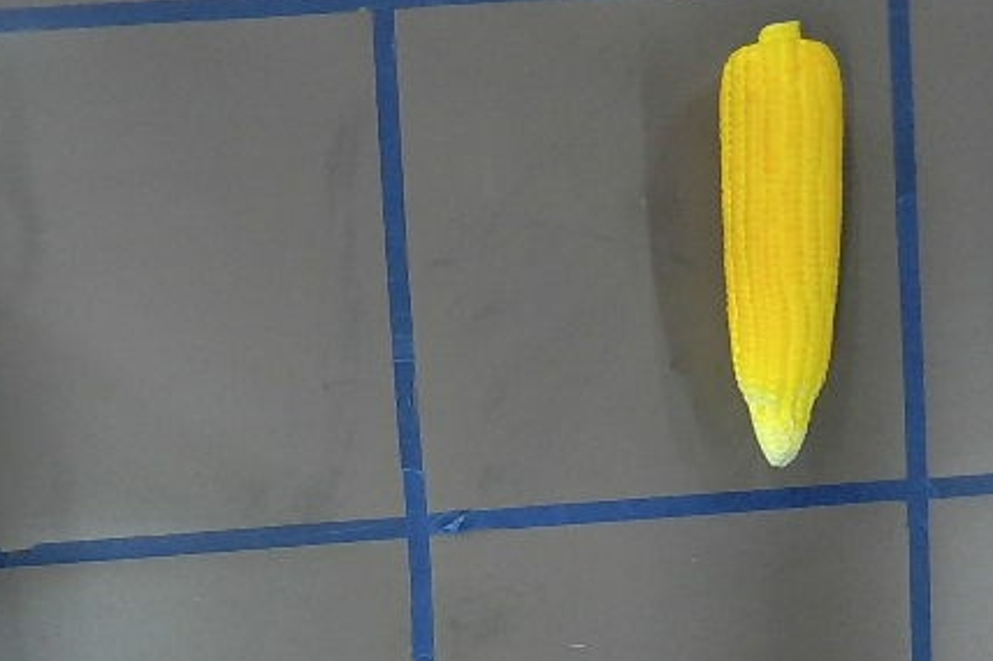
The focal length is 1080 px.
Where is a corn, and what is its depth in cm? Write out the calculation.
Position in the image: (780, 82)
Edge pixels: (781, 24), (781, 467)
Size in pixels = 467 - 24 = 443 px
Physical size: about 18.8 cm
Distance = focal length * physical size / size in pixels = 1080 * 18.8 / 443 = 45.8 cm
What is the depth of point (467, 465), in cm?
49.4
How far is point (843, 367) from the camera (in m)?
0.498
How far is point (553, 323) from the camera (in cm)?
49.1
